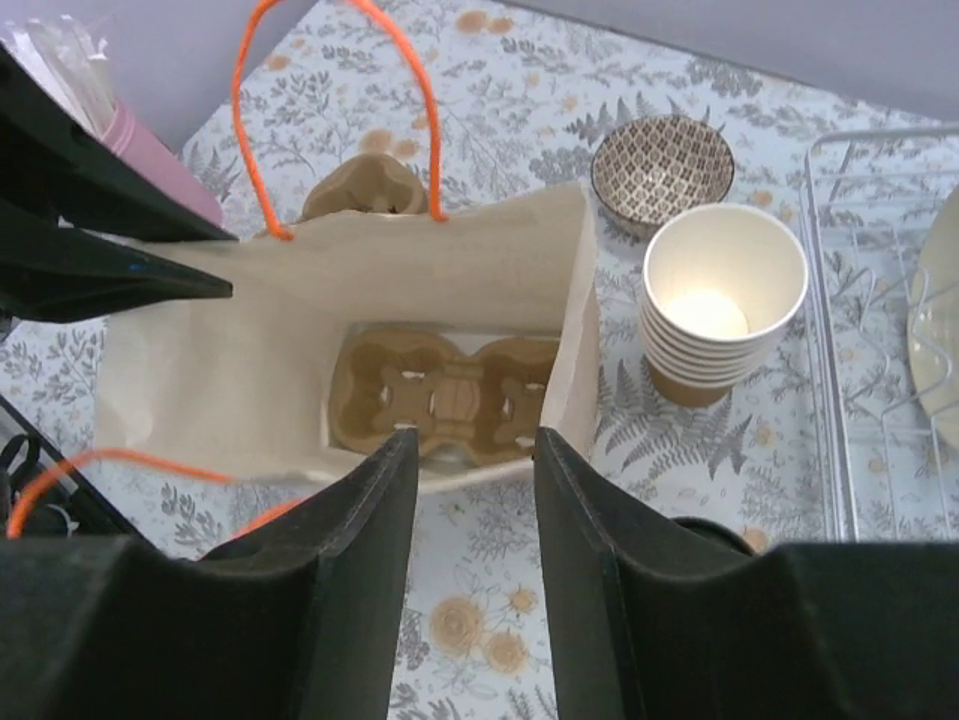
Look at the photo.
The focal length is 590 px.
Does the brown cardboard cup carrier at [433, 393] appear on the left or right relative to the tool tip? Answer in a sentence.
To bring the tool in line with the brown cardboard cup carrier at [433, 393], nudge it left.
So how far away from us is the brown cardboard cup carrier at [433, 393] in this picture? Answer in a sentence.
Looking through the camera, the brown cardboard cup carrier at [433, 393] is about 47.4 centimeters away.
